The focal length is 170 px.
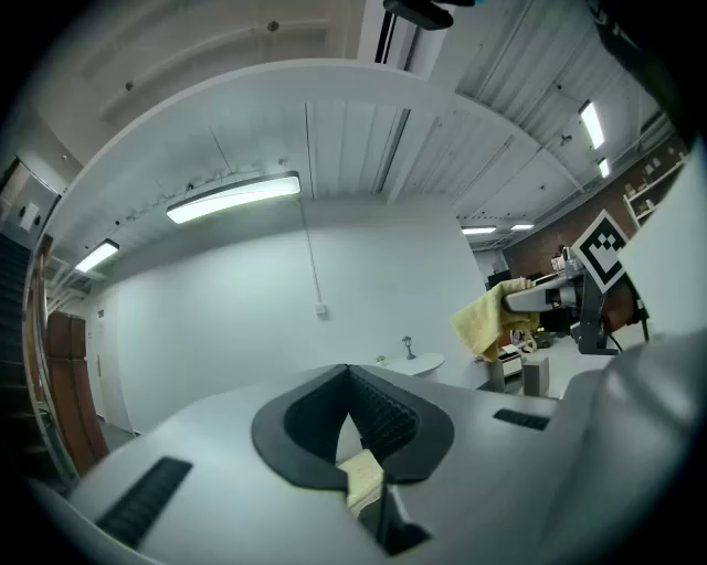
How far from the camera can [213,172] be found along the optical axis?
1.080m

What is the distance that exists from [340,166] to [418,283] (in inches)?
56.76

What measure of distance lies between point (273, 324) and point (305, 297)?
1.253ft

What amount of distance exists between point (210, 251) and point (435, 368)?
2.304 meters

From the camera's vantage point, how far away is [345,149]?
51.29 inches

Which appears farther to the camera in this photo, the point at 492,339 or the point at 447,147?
the point at 447,147

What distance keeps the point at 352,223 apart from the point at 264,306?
1.236 meters

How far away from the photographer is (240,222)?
162.1cm

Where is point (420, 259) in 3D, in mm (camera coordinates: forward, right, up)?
(1740, 772, 241)

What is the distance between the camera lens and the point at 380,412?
7.2cm

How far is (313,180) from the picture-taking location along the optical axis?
156.3cm

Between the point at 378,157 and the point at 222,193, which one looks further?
the point at 378,157

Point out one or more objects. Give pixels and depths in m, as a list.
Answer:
- cloth (486, 321): 0.234 m

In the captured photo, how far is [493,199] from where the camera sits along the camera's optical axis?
2.453 m

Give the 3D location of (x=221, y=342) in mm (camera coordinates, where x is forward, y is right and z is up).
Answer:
(1273, -1193, -568)

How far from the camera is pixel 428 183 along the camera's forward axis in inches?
77.06

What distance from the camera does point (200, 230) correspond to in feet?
5.039

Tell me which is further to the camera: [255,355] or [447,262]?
[447,262]
